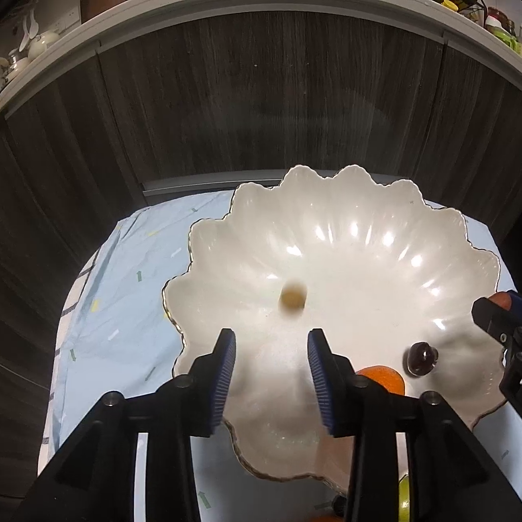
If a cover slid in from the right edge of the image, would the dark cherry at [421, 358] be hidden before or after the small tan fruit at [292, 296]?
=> before
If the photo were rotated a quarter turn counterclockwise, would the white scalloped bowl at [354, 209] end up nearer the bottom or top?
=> top
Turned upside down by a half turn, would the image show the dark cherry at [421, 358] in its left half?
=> yes
